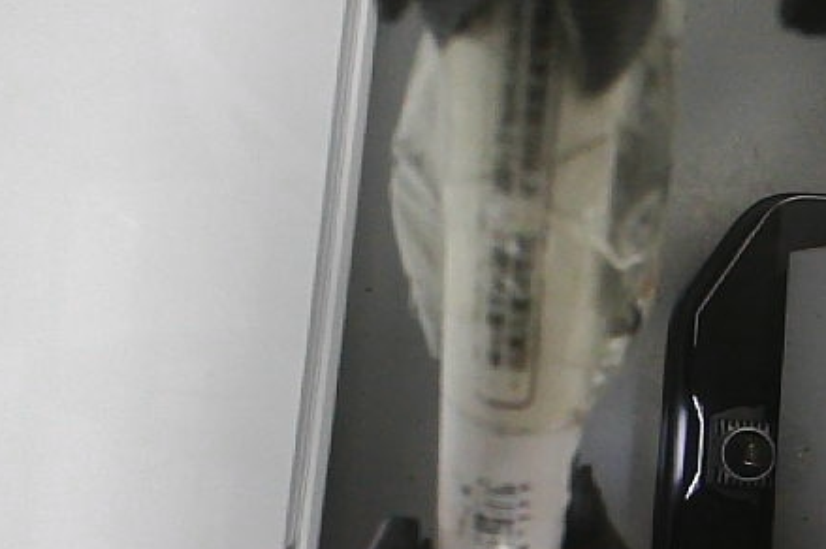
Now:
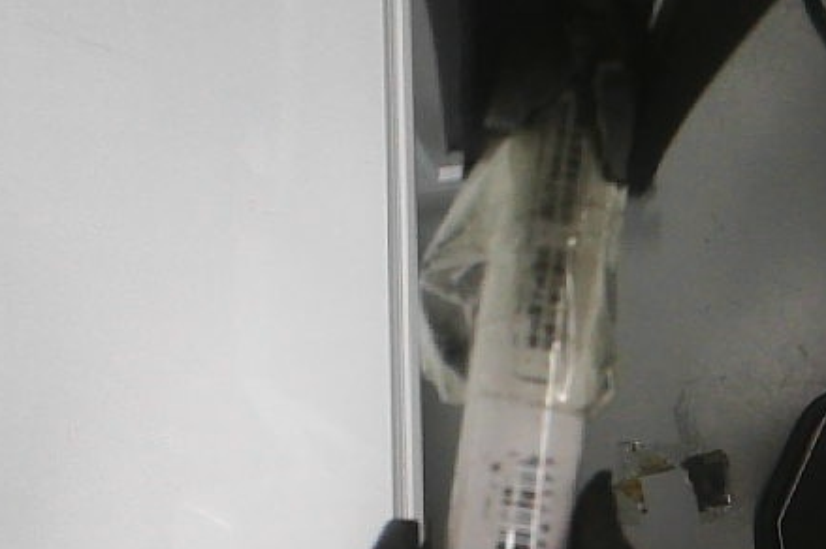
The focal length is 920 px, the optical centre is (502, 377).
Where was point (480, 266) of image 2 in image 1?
moved
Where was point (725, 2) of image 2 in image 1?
moved
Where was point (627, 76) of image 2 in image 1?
moved
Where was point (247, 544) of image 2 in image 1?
[156, 114]
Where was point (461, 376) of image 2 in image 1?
moved
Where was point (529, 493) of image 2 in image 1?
moved
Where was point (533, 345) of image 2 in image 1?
moved
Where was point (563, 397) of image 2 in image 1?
moved
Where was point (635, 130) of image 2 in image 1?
moved
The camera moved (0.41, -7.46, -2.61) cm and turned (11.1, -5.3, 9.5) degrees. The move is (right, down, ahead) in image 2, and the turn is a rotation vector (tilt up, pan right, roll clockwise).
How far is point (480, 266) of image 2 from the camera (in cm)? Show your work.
Same point in image 1: it moved, so can't triangulate
Estimated depth ≈ 12.3 cm
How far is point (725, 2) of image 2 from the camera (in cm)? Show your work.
Same point in image 1: it moved, so can't triangulate
Estimated depth ≈ 10.5 cm
